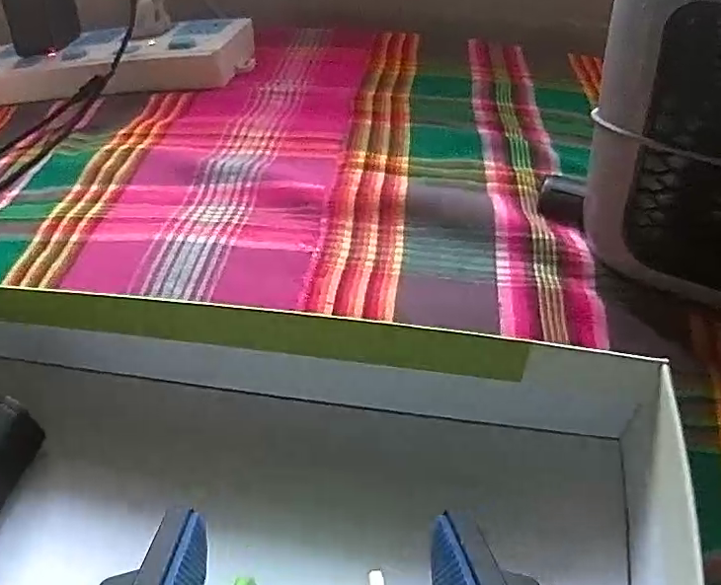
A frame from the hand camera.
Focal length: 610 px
> How much larger is the depth of the spot at (462, 39) than that of the spot at (402, 497)?
11.0 inches
> Compare the depth of the spot at (400, 516) and the spot at (480, 289); which is closer to the camera?
the spot at (400, 516)
> Determine whether the spot at (508, 98) or the spot at (682, 205) is closer to the camera.
the spot at (682, 205)
> What's the z-distance of the spot at (271, 67) from the camera?
15.0 inches
